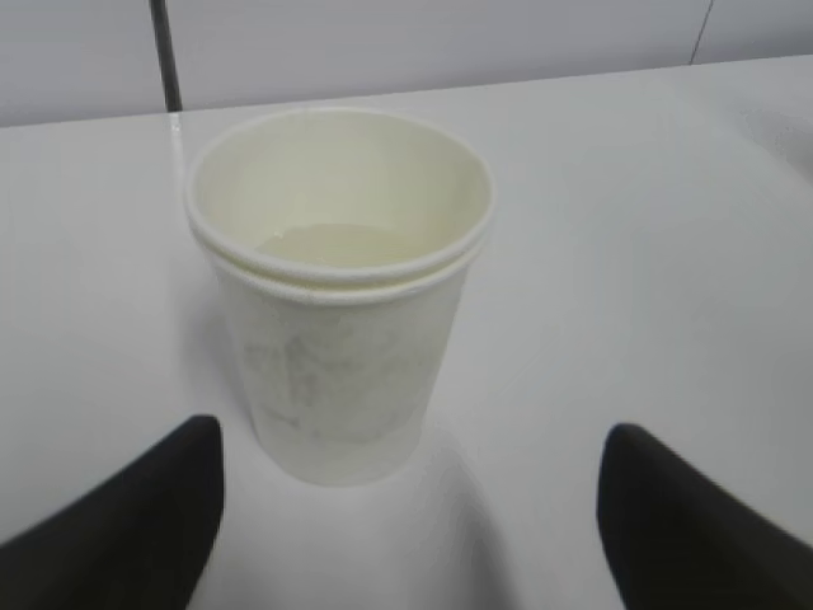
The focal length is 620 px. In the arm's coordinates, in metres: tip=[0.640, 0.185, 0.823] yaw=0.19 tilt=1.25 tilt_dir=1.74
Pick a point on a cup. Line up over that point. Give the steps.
Cup: pixel (341, 306)
Going straight down, the gripper lands at: (401, 579)
Gap right in the picture: about -0.016 m
Gap up in the picture: about 0.015 m
Picture right, in the arm's axes = (cos(yaw), sin(yaw)) = (cos(0.19), sin(0.19)) = (0.982, 0.189)
Picture up, in the arm's axes = (-sin(yaw), cos(yaw)) = (-0.189, 0.982)
Move = gap right * picture right + gap up * picture up = -0.016 * (0.982, 0.189) + 0.015 * (-0.189, 0.982) = (-0.019, 0.012) m
New position = tip + move = (0.640, 0.185) + (-0.019, 0.012) = (0.621, 0.197) m
Length of the move = sqrt((-0.019)^2 + 0.012^2) = 0.022 m
Lined up before the move (within 0.02 m)? 0.022 >= 0.02, so no
